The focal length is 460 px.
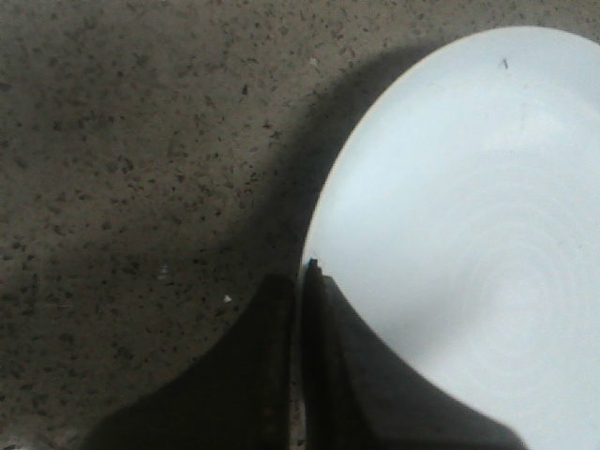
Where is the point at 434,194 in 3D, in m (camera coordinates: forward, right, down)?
(0.165, 0.048, -0.003)

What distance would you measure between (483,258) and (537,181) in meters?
0.040

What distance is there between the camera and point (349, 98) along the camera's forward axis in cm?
16.6

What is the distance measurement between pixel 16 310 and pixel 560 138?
0.195 m

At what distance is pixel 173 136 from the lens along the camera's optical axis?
5.64 inches

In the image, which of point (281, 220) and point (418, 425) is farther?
point (281, 220)

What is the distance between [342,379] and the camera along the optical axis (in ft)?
0.249

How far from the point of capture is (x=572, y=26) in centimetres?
21.7

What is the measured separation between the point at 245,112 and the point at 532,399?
15.0cm

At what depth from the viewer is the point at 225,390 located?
2.70 inches

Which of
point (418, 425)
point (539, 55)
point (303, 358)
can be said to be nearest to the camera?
point (418, 425)

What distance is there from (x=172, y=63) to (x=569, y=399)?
19.3 centimetres

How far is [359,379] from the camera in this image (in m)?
0.074

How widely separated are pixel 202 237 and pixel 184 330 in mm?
28

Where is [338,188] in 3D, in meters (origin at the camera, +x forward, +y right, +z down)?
(0.150, 0.012, -0.005)

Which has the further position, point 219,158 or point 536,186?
point 536,186

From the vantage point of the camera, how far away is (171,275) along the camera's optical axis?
13.7 cm

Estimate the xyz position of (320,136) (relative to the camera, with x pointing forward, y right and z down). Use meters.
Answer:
(0.160, 0.007, -0.024)

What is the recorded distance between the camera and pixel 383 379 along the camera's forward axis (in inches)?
2.94

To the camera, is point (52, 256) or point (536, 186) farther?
point (536, 186)

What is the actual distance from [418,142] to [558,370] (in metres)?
0.107

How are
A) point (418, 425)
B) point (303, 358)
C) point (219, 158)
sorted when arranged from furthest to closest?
1. point (219, 158)
2. point (303, 358)
3. point (418, 425)

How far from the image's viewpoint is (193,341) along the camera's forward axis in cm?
13.8
